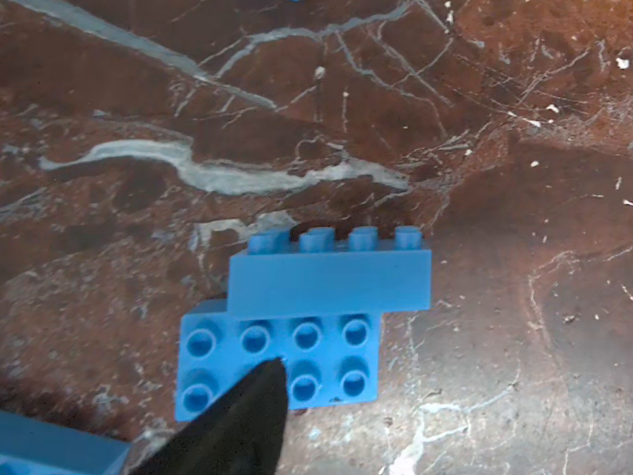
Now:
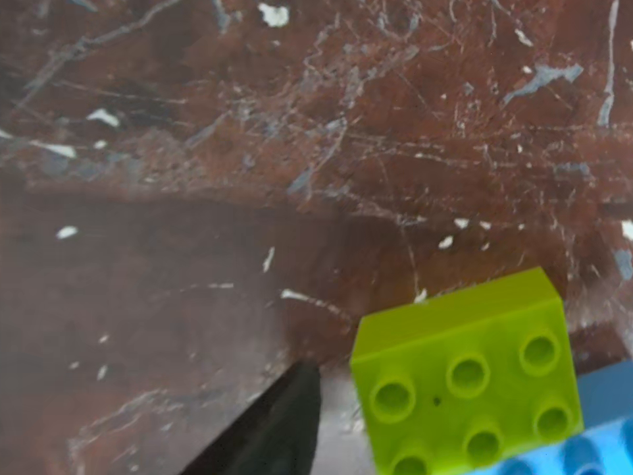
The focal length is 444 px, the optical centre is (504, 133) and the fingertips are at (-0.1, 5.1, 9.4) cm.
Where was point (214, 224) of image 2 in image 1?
[596, 163]
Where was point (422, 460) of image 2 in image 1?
out of view
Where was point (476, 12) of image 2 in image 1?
out of view
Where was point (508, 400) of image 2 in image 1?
out of view
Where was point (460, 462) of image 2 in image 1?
out of view
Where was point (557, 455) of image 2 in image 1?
out of view
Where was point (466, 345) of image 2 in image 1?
out of view
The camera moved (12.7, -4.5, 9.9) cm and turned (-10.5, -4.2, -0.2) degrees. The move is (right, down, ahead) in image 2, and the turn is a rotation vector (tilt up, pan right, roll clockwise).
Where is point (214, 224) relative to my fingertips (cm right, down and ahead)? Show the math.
Match in image 1: (596, 163)
Lens distortion: small
Without the rotation = (596, 163) rotated by (10.5, 4.2, 0.2) degrees = (631, 82)
Parallax in x = 631 - 214 = 417 px
Pixels from centre = 631 - 504 = 127 px
Depth = (focal length · move right - pixels from centre · move ahead) / parallax = (444 · 12.7 - 127 · 9.9) / 417 = (5638.8 - 1257.3) / 417 = 4381.5 / 417 = 10.5 cm
Right of the camera ≈ -6.9 cm
Down from the camera ≈ 2.0 cm
From the fingertips = (right, down, depth) - fingertips = (-6.9, 2.0, 10.5) - (-0.1, 5.1, 9.4) = (-6.8, -3.1, 1.1) cm
Would closing now pinch that exact spot? no
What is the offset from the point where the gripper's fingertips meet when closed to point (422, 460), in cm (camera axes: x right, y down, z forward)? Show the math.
Match in image 1: out of view, so can't triangulate
Depth by eye ≈ 9.8 cm
Right of the camera ≈ -1.8 cm
Down from the camera ≈ 6.8 cm
From the fingertips = (right, down, depth) - fingertips = (-1.8, 6.8, 9.8) - (-0.1, 5.1, 9.4) = (-1.7, 1.7, 0.4) cm
Would closing now pinch that exact spot? maybe
